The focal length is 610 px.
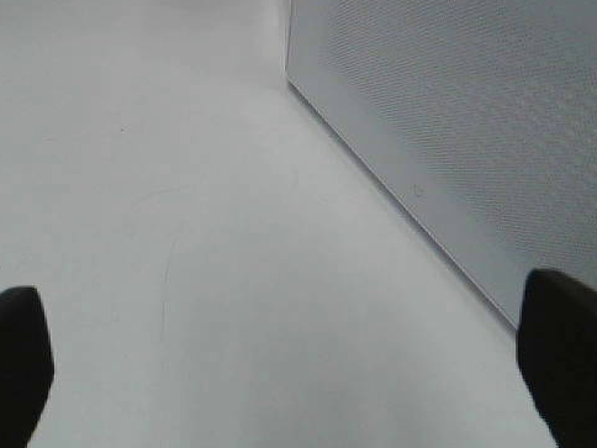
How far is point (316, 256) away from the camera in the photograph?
1.416 feet

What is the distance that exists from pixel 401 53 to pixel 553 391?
306 millimetres

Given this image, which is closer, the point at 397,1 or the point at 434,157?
the point at 397,1

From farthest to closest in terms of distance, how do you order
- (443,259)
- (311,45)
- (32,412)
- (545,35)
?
(311,45) → (443,259) → (545,35) → (32,412)

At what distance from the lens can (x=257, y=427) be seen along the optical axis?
357mm

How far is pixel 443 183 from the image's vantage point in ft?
1.329

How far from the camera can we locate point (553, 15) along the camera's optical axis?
0.284 metres

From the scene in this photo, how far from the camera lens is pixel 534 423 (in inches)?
14.64

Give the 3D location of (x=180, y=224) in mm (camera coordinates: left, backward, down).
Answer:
(85, -440, 0)

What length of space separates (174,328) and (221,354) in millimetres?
35

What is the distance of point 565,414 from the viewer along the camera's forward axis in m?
0.111

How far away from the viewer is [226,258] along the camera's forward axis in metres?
0.425

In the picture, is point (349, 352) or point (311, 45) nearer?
point (349, 352)

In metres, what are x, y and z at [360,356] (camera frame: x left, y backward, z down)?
(-0.039, -0.389, 0.083)

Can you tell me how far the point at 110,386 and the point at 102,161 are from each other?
185mm

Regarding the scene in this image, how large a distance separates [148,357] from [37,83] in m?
0.281

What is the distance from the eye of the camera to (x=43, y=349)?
0.119 metres

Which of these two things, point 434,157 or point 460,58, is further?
point 434,157

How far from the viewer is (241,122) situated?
0.507 m

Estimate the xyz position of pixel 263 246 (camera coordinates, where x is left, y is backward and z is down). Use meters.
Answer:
(0.025, -0.433, 0.016)

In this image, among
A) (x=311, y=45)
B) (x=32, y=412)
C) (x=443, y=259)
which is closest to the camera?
(x=32, y=412)

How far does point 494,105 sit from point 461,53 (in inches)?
1.37

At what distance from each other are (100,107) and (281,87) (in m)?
0.157
